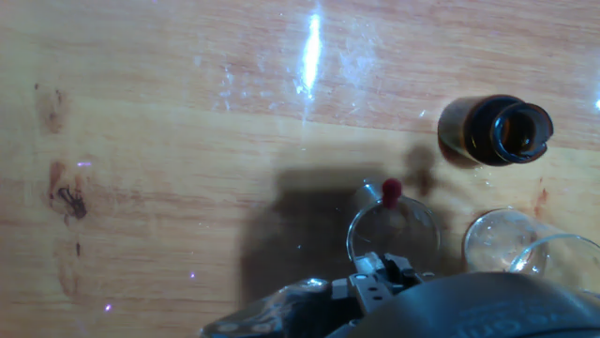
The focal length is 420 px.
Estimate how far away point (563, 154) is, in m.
0.40
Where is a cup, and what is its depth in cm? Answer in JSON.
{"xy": [513, 244], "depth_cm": 41.1}
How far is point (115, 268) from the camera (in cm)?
41.7
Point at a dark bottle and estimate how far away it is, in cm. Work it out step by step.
Position in the image: (497, 128)
Opposite edges: (495, 95), (495, 165)
Size in the image = 165 - 95 = 70 px
Actual size ≈ 5.3 cm
Depth = focal length * actual size / size in the image = 420 * 5.3 / 70 = 31.8 cm
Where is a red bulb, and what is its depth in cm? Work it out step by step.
Position in the image: (392, 187)
Opposite edges: (391, 178), (391, 208)
Size in the image = 208 - 178 = 30 px
Actual size ≈ 2.9 cm
Depth = focal length * actual size / size in the image = 420 * 2.9 / 30 = 40.6 cm
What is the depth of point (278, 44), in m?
0.39
